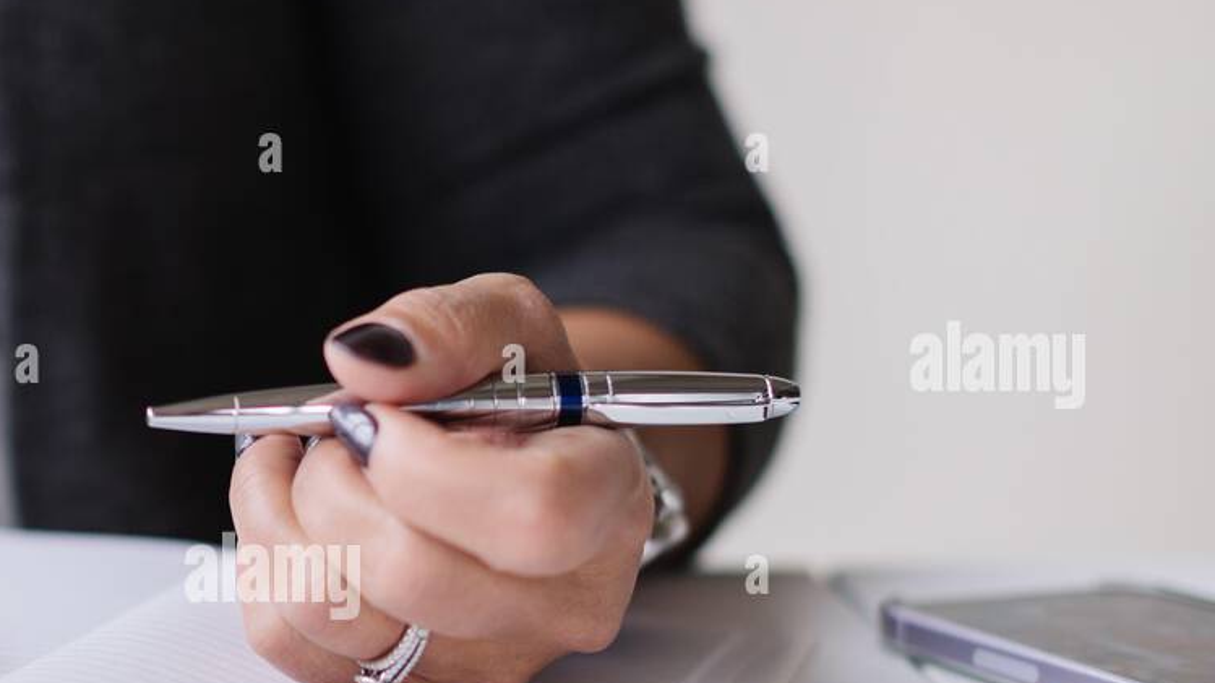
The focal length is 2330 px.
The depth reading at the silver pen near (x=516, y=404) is 47 cm.
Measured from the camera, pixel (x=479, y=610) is 45 cm away.
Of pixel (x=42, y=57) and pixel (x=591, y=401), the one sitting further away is pixel (x=42, y=57).
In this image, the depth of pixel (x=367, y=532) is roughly 45 cm.
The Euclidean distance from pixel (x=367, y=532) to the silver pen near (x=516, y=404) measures 4 cm.
